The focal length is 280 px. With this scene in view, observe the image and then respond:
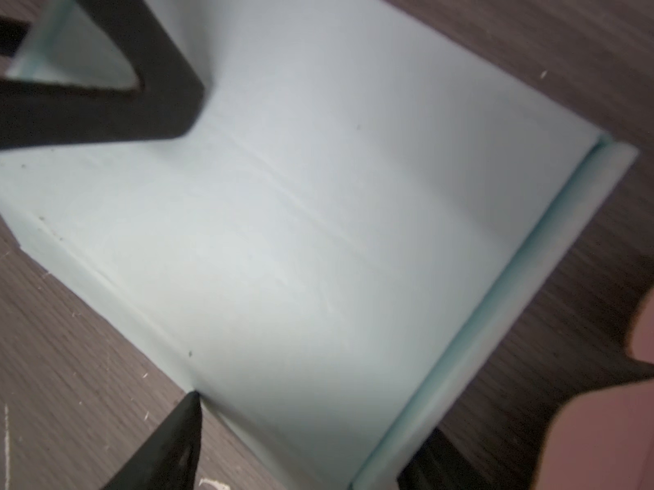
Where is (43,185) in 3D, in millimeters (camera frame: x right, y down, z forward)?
(-87, -17, 74)

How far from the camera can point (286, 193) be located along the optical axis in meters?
0.070

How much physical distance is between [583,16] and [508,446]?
0.148m

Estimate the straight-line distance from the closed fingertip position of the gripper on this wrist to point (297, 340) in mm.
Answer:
37

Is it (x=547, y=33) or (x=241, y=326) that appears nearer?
(x=241, y=326)

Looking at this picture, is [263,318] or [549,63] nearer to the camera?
[263,318]

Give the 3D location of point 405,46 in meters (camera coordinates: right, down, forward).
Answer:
(0.018, -0.045, 0.070)

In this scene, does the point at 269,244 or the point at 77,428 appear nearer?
the point at 269,244

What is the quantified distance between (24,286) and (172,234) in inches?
4.48

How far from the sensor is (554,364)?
107mm

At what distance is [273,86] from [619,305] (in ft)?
0.440

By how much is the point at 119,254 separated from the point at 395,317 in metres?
0.078

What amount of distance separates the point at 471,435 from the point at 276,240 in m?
0.101

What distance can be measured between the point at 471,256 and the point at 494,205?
1.2 centimetres

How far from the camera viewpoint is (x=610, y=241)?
10.9cm

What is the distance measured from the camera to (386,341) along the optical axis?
0.224 ft

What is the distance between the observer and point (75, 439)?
112mm

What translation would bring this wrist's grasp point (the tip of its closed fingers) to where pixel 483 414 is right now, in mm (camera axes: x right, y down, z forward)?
(69, 7, 14)

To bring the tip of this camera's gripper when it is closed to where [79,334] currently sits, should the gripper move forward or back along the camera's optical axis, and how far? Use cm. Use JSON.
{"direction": "forward", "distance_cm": 2.0}

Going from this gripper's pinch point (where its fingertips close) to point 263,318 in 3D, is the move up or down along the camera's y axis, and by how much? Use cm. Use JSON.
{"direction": "up", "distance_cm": 3.3}

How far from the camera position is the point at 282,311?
0.069m

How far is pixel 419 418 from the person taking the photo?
0.067 m

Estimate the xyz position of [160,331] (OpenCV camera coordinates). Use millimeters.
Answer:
(-47, 23, 72)

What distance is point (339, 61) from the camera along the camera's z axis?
0.071m

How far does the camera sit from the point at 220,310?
0.070m
